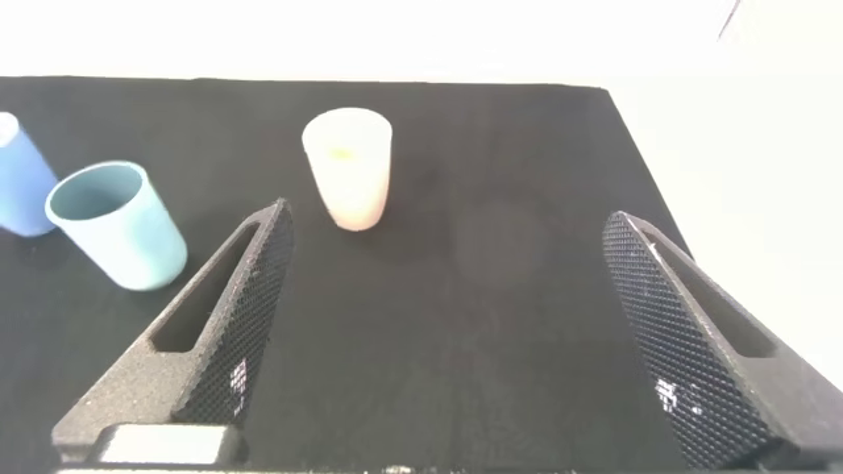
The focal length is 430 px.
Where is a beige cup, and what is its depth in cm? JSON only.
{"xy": [351, 167], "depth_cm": 37.1}
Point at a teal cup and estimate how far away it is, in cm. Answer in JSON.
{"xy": [119, 225], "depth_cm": 33.1}
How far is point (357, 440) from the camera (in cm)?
31.2
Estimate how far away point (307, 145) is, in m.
0.382
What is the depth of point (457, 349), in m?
0.360
